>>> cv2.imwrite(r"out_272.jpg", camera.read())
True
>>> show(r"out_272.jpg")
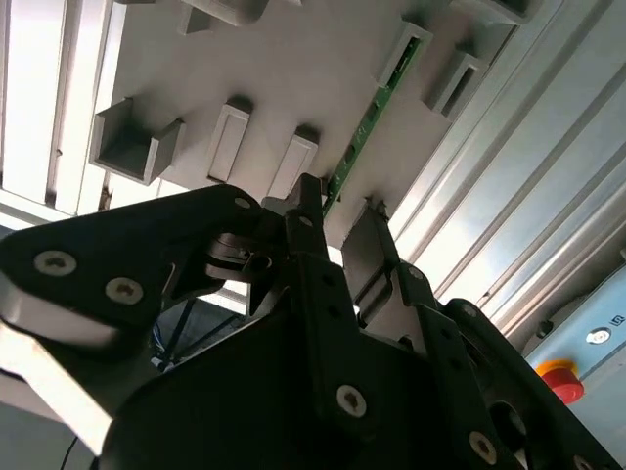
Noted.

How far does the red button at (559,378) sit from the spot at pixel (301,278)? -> Around 12.2 inches.
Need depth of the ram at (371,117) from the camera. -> Around 9.4 inches.
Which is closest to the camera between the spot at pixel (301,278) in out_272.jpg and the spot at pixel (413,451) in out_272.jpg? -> The spot at pixel (413,451) in out_272.jpg.
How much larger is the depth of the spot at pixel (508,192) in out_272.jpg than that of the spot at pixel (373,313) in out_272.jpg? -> Around 6.1 inches.
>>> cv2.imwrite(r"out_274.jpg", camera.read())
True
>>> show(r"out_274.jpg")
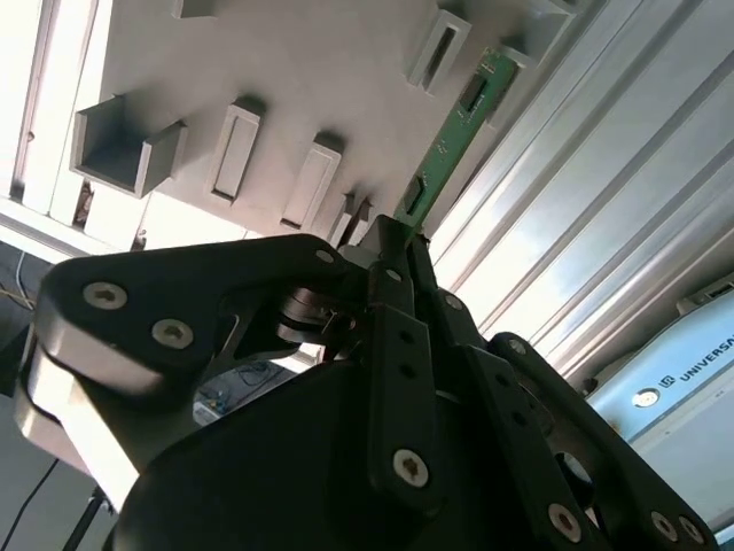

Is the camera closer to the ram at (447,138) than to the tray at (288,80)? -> Yes.
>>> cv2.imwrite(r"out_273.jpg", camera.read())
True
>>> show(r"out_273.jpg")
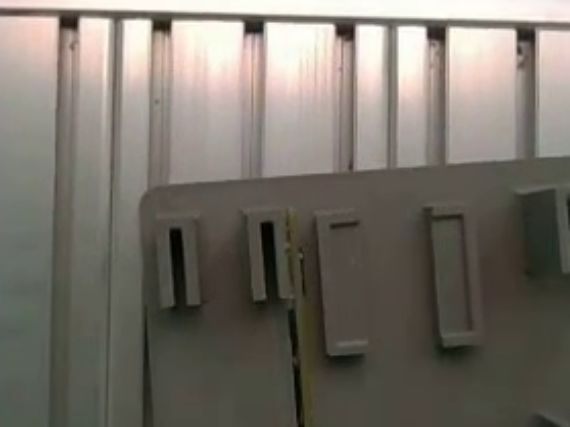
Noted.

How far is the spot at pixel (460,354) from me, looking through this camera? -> Around 13.5 inches.
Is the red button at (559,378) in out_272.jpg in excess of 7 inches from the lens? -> Yes.
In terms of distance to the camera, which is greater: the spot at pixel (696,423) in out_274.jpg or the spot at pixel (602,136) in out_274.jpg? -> The spot at pixel (696,423) in out_274.jpg.
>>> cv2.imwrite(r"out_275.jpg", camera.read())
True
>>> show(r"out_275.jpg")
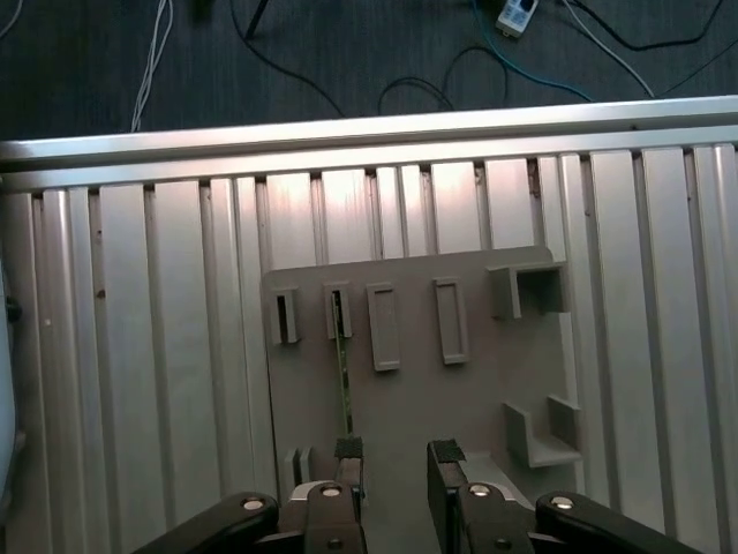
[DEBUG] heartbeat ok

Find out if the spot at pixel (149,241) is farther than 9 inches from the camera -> Yes.
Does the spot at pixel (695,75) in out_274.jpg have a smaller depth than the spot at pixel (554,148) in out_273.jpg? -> Yes.
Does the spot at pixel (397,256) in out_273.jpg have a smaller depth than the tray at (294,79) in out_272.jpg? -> No.
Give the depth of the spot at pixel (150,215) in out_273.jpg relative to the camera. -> Around 13.4 inches.
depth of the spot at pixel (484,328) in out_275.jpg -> Around 12.7 inches.
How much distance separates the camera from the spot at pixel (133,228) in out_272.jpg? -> Around 3.3 inches.
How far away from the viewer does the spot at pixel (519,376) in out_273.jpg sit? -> Around 13.5 inches.
